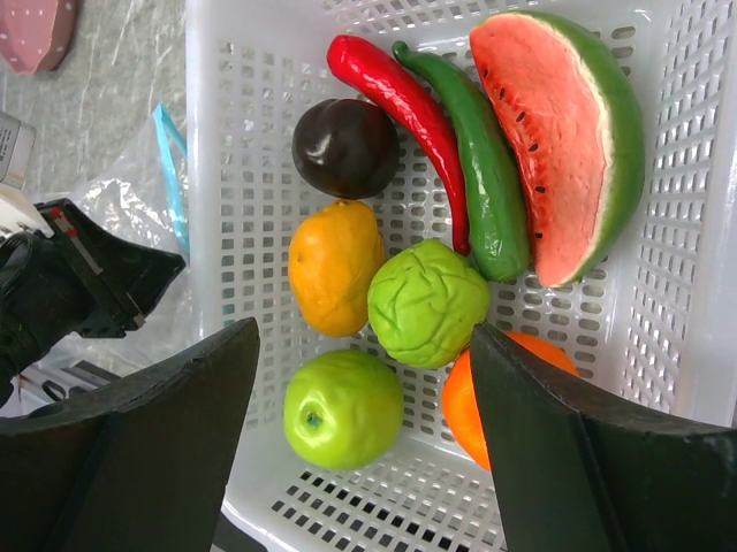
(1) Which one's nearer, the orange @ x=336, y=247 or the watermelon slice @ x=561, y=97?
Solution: The watermelon slice.
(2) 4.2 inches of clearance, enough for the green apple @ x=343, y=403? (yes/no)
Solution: Yes.
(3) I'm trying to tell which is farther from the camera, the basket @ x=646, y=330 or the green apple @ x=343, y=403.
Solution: The green apple.
